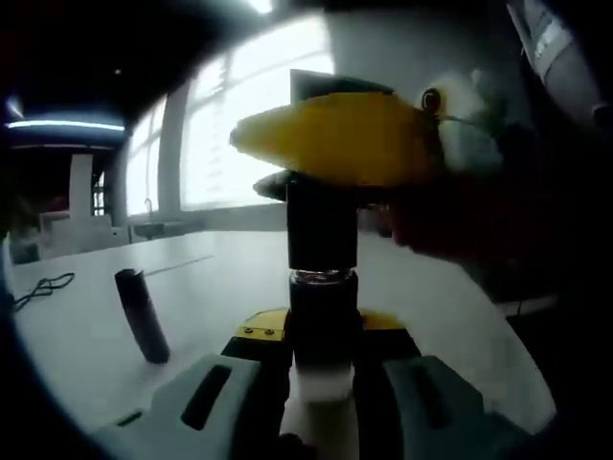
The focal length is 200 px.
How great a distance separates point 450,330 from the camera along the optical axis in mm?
139

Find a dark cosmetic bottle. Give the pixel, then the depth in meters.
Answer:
[324, 310], 0.086 meters

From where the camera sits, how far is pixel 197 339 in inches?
6.01

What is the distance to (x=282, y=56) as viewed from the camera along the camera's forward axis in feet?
4.429

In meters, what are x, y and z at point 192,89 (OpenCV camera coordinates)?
(-1.518, -1.691, 1.819)

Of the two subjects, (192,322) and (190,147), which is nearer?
(192,322)

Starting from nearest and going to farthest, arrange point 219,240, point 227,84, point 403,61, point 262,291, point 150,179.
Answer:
1. point 262,291
2. point 219,240
3. point 403,61
4. point 227,84
5. point 150,179

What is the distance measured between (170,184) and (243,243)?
6.744 feet

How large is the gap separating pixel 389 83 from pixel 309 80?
618 mm

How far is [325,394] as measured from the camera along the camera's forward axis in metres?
0.091

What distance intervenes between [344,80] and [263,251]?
94.4 centimetres

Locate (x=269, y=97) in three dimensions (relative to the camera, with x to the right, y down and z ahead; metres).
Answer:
(-0.358, -1.045, 1.427)

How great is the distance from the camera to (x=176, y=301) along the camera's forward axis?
0.758ft

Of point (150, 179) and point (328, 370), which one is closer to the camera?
point (328, 370)

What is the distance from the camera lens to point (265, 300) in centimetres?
25.4

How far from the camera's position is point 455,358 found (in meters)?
0.101

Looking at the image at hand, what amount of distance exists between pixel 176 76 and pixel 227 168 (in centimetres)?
229.3

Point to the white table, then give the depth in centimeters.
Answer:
[211, 287], 29.2 centimeters

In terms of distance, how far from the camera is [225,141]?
63.96 inches

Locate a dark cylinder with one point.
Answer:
[142,314]
